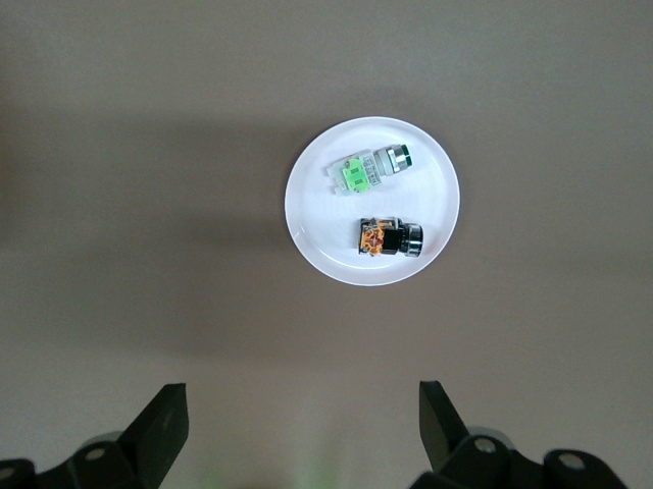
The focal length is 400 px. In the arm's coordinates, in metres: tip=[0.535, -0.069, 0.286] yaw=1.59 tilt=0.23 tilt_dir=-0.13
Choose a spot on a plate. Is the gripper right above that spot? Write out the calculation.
Plate: at (318, 204)
Spot straight below the gripper: (324, 211)
Error right in the image ≈ -0.007 m
Error up in the image ≈ 0.008 m
Image right, in the arm's axes = (cos(yaw), sin(yaw)) = (cos(1.59), sin(1.59)) = (-0.019, 1.000)
Image up, in the arm's axes = (-sin(yaw), cos(yaw)) = (-1.000, -0.019)
Move = error right × image right + error up × image up = -0.007 × (-0.019, 1.000) + 0.008 × (-1.000, -0.019) = (-0.008, -0.007) m
New position = tip + move = (0.535, -0.069) + (-0.008, -0.007) = (0.527, -0.076) m
Length of the move = √((-0.008)² + (-0.007)²) = 0.011 m
Lined up (within 0.02 m)? 0.011 < 0.02, so yes
